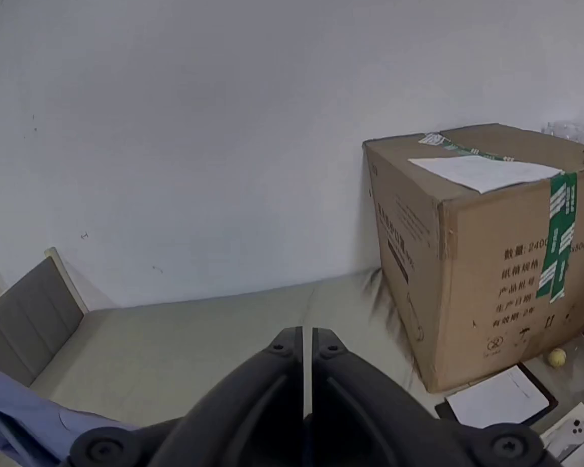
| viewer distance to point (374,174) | 34.3 inches |
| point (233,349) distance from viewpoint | 34.7 inches |
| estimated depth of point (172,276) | 46.9 inches |
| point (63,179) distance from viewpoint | 40.1 inches |
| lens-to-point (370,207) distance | 40.1 inches |
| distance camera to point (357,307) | 37.2 inches |
